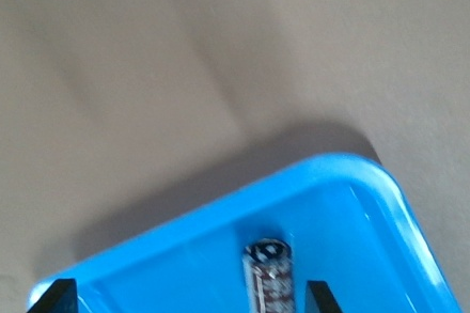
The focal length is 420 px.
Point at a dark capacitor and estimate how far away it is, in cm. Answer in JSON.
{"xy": [270, 282], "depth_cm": 24.6}
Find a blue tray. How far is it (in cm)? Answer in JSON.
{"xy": [405, 209], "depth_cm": 21.5}
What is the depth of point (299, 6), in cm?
22.1
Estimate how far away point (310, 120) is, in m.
0.240
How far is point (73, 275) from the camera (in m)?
0.262
